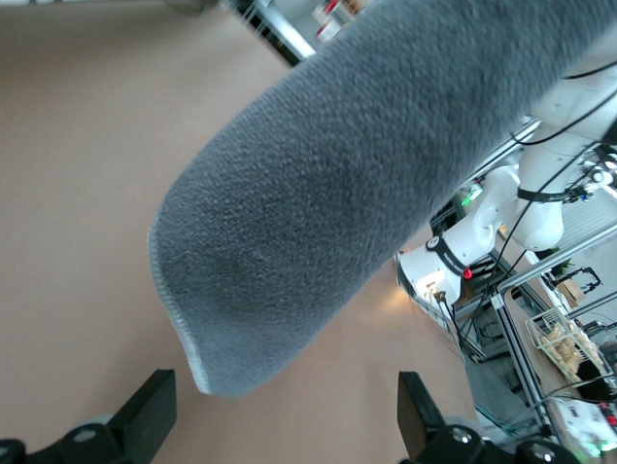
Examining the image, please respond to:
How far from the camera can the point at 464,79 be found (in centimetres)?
14.4

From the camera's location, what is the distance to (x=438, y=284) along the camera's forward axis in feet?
3.279

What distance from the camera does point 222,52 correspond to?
113.2 centimetres

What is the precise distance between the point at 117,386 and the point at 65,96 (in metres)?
0.437

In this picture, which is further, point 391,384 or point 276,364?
point 391,384

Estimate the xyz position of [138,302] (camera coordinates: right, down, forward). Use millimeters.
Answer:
(-199, 82, 440)

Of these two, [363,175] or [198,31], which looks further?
[198,31]

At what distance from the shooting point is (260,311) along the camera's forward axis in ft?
0.555

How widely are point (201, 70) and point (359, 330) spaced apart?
0.734 metres

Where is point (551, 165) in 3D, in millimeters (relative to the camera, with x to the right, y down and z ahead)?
(483, -131, 738)

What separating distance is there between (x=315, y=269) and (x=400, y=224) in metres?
0.041

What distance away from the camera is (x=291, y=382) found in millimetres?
529

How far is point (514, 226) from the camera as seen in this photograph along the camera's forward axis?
85.3 cm

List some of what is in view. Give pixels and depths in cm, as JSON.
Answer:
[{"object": "towel", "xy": [328, 194], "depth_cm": 15.2}]

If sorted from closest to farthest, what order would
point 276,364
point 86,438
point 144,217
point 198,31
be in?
point 86,438 → point 276,364 → point 144,217 → point 198,31

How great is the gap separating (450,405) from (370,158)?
82.4cm

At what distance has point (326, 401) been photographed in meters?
0.555

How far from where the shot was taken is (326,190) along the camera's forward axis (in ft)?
0.497
